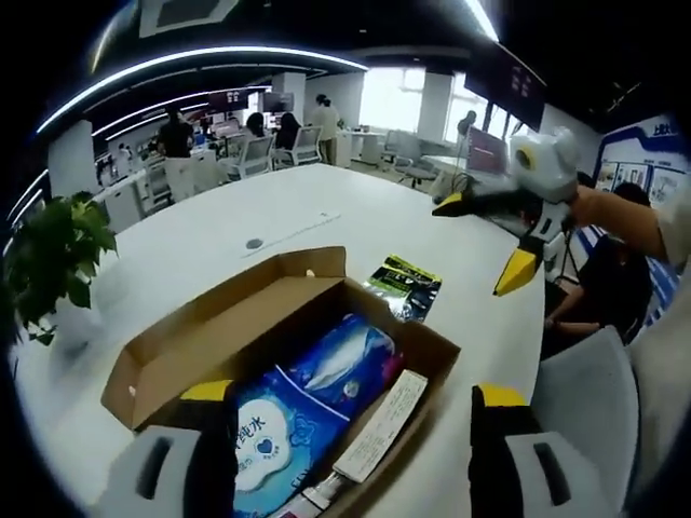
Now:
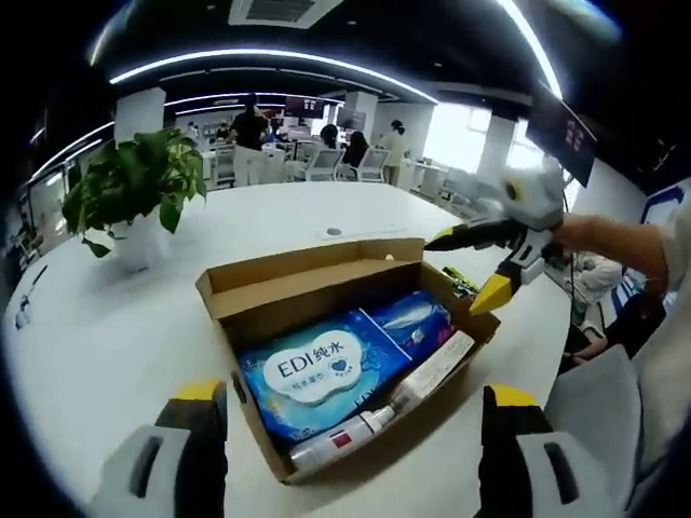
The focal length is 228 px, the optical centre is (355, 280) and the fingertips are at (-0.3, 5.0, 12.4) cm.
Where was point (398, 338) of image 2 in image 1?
[327, 398]
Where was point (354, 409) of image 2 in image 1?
[293, 491]
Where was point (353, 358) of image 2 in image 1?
[278, 435]
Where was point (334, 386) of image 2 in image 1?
[266, 471]
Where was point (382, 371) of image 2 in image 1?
[313, 447]
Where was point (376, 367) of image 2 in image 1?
[305, 443]
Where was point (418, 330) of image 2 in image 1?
[351, 382]
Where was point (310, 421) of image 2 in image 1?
[256, 505]
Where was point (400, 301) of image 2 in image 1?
[328, 335]
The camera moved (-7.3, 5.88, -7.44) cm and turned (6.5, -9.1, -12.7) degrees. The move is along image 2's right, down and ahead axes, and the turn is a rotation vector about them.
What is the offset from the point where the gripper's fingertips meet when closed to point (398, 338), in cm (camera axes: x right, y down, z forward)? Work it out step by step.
In image 1: (327, 398)
Lens distortion: too large to triangulate
Depth by eye ≈ 25.8 cm
Right of the camera ≈ 5.0 cm
Down from the camera ≈ 6.8 cm
Offset = (right, down, depth) - fingertips = (5.0, 6.8, 25.8) - (-0.3, 5.0, 12.4) = (5.3, 1.8, 13.4) cm
Would the fingertips close on that exact spot? no
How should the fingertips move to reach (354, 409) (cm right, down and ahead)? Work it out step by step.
In image 1: (293, 491)
Lens distortion: too large to triangulate
Depth by eye ≈ 19.1 cm
Right of the camera ≈ -0.1 cm
Down from the camera ≈ 12.2 cm
Offset = (right, down, depth) - fingertips = (-0.1, 12.2, 19.1) - (-0.3, 5.0, 12.4) = (0.2, 7.2, 6.7) cm
Would the fingertips close on that exact spot? no
